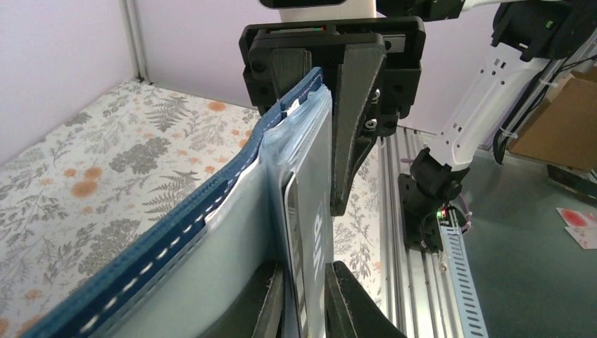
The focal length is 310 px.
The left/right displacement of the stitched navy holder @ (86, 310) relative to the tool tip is 28 mm to the left.
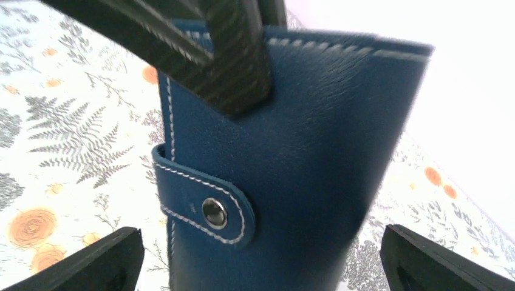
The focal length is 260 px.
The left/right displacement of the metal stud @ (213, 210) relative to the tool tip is 16 mm to the left.
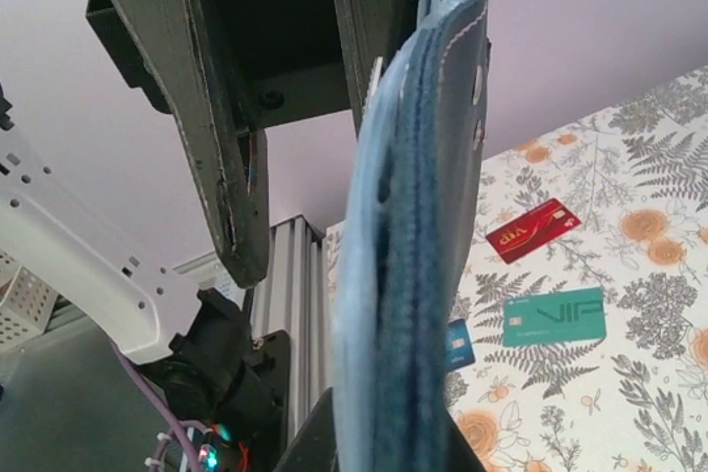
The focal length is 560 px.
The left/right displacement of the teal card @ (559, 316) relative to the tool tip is 149 mm to the right.
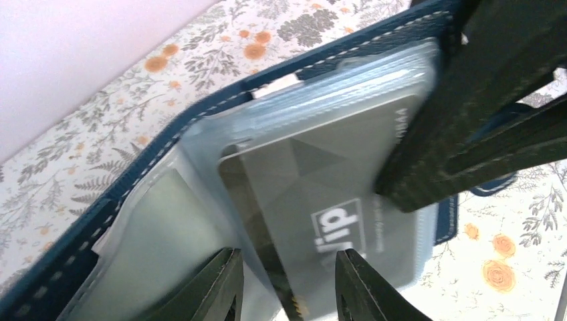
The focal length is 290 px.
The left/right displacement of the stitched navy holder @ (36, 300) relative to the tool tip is 51 mm to the left.
